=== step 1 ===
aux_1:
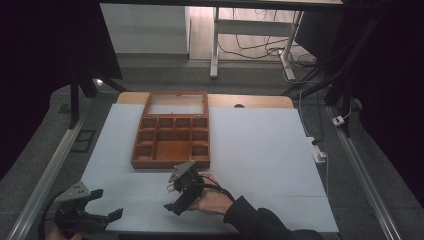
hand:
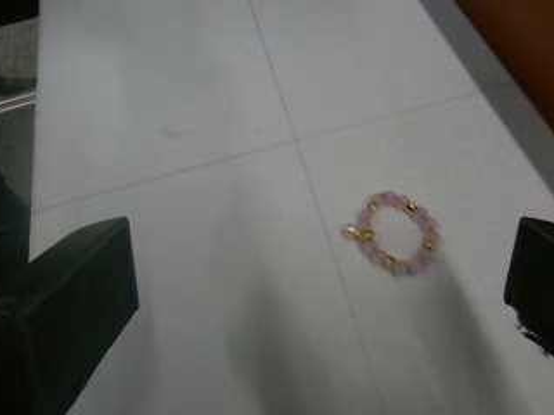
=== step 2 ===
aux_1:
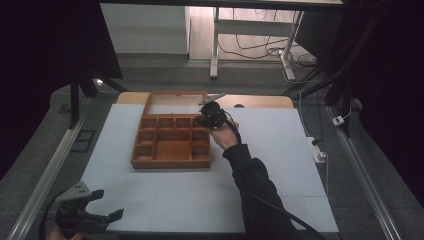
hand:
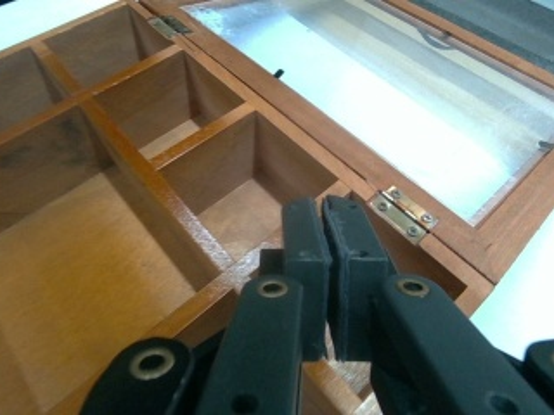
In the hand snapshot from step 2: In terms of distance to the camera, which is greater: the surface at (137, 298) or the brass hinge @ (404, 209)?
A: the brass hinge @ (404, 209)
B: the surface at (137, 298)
B: the surface at (137, 298)
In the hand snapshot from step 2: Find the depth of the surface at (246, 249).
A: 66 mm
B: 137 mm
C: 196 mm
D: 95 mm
C: 196 mm
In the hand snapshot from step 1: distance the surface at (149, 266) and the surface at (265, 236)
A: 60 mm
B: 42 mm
B: 42 mm
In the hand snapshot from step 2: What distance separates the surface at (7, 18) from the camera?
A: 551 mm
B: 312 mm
B: 312 mm
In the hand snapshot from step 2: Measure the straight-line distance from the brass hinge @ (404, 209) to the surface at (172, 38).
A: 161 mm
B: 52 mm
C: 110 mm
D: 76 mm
A: 161 mm
